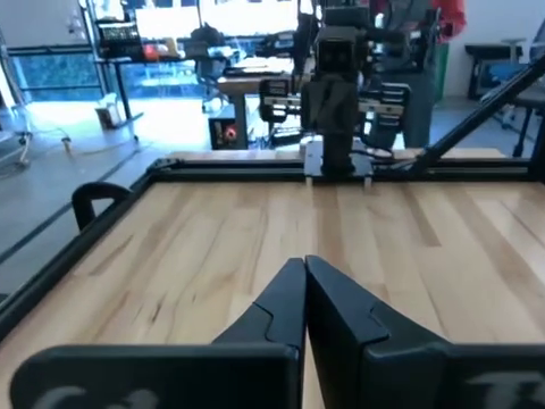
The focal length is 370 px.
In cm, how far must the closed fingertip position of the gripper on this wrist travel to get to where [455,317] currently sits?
33.8

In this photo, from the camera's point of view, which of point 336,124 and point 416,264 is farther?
point 416,264

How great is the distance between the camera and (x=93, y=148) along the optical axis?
3.65 meters

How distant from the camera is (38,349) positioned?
363 millimetres

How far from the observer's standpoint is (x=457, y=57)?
3.99 meters

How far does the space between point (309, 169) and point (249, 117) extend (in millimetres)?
1511

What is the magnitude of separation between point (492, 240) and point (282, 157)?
0.44 m

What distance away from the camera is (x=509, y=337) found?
352 millimetres

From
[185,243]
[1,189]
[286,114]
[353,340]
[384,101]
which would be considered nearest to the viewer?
[353,340]

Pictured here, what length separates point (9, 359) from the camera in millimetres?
353

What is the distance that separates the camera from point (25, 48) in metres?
4.12

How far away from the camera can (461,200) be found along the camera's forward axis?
60.6cm

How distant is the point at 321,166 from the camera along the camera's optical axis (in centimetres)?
69.9

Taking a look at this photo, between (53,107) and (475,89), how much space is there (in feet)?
16.69

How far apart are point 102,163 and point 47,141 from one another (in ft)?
3.58

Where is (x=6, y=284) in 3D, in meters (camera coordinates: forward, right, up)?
(1.778, -1.314, -0.395)

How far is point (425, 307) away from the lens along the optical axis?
394mm

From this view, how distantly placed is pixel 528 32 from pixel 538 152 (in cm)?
422.6

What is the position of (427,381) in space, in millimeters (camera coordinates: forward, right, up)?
(39, 17, -19)

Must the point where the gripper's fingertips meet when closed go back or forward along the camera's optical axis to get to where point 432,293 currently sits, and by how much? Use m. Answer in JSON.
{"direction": "forward", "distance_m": 0.304}

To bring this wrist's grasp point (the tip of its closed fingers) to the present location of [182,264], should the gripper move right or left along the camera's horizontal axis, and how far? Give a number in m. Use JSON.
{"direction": "left", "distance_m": 0.128}

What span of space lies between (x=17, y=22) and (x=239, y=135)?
368.2 cm

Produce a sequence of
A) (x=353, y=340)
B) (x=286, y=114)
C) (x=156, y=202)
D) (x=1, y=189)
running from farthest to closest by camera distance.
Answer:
(x=1, y=189) → (x=156, y=202) → (x=286, y=114) → (x=353, y=340)

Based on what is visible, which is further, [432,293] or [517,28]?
[517,28]

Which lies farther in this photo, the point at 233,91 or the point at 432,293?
the point at 233,91

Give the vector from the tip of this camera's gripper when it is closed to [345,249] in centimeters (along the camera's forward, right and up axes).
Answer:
(39.0, 9.0, -4.0)

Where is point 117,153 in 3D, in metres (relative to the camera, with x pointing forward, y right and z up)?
(3.483, -1.477, 0.481)
